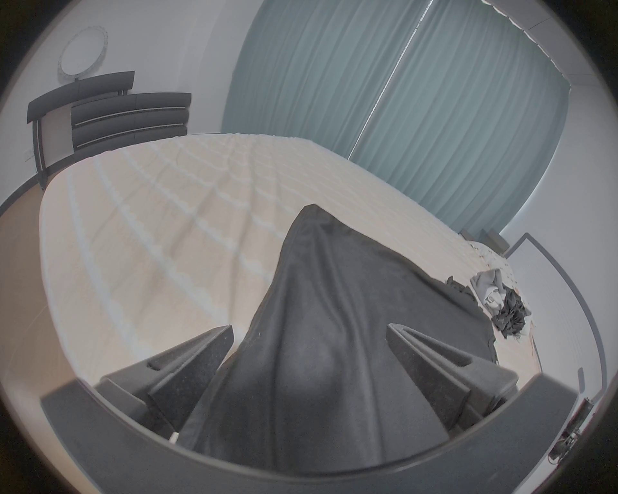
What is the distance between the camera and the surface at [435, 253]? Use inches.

19.2

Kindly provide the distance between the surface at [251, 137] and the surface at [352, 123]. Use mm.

1070

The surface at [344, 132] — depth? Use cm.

130.2

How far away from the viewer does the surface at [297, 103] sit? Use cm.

129.4

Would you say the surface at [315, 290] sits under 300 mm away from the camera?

Yep.

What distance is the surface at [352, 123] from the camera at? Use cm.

123.3

